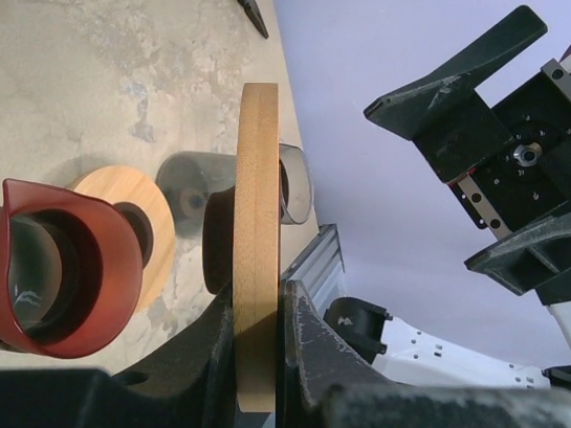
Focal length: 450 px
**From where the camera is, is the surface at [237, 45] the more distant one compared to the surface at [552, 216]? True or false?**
true

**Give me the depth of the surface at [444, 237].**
I'd say 75.5 centimeters.

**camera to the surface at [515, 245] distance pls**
Its depth is about 21.6 centimeters.

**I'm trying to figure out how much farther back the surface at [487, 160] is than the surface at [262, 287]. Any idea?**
17.3 centimeters more distance.

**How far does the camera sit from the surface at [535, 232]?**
Roughly 22.3 centimeters.

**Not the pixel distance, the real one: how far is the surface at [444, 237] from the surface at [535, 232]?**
It's about 55.2 centimeters.

